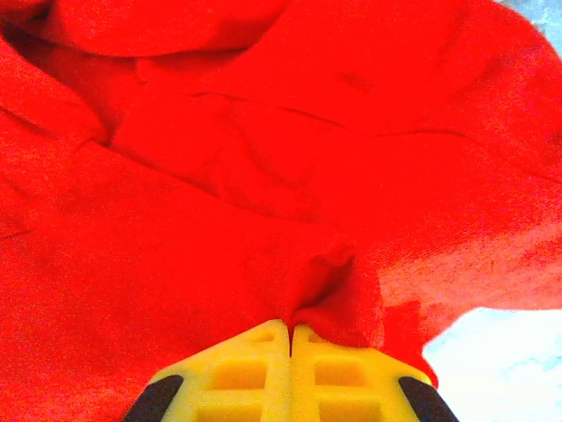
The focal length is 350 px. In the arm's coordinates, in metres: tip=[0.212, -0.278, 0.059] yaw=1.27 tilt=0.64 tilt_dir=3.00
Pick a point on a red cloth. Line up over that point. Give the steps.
Red cloth: at (338, 166)
Going straight down, the gripper lands at: (299, 326)
Error right in the image ≈ 0.015 m
Error up in the image ≈ 0.058 m
Image right, in the arm's axes = (cos(yaw), sin(yaw)) = (cos(1.27), sin(1.27)) = (0.296, 0.955)
Image up, in the arm's axes = (-sin(yaw), cos(yaw)) = (-0.955, 0.296)
Move = error right × image right + error up × image up = 0.015 × (0.296, 0.955) + 0.058 × (-0.955, 0.296) = (-0.051, 0.031) m
Target = tip + move = (0.212, -0.278) + (-0.051, 0.031) = (0.161, -0.247) m
Length of the move = √((-0.051)² + 0.031²) = 0.060 m
Lined up before the move (within 0.02 m)? 0.060 ≥ 0.02, so no
